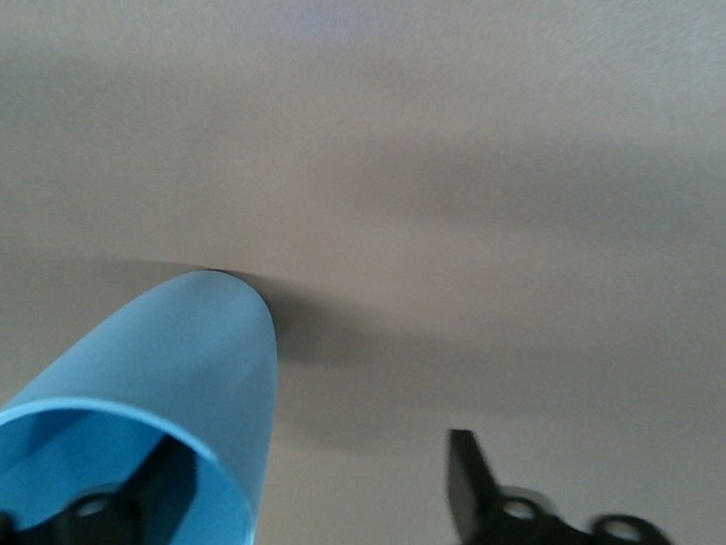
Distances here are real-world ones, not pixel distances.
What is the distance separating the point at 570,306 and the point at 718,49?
0.356ft

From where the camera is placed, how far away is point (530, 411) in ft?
0.792

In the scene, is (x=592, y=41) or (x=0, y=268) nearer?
(x=592, y=41)

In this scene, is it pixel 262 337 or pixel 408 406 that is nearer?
pixel 262 337

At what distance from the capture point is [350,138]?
7.58 inches

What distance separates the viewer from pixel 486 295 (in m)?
0.218

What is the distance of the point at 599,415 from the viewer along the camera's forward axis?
9.52 inches

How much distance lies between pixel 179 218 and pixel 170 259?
0.019 m

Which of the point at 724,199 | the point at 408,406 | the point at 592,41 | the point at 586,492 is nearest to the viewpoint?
the point at 592,41

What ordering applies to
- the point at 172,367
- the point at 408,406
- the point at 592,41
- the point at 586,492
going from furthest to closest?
the point at 586,492
the point at 408,406
the point at 592,41
the point at 172,367

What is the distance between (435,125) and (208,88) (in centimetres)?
8.5

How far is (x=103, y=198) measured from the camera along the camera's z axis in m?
0.203

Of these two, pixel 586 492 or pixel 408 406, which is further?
pixel 586 492

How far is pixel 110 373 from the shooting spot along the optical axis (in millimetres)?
130

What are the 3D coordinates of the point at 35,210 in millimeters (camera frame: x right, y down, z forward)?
(-133, -25, 205)

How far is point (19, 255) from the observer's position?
21.3 centimetres

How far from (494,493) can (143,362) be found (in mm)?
95

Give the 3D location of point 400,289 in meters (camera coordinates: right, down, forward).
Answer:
(0.016, 0.007, 0.217)

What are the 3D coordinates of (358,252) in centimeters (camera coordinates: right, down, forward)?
(-0.2, -0.8, 21.1)

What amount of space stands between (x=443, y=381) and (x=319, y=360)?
0.057 metres

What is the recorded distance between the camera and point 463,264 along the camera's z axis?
212 millimetres

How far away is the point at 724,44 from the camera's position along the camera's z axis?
17.8 centimetres

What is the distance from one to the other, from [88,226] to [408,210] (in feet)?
0.429
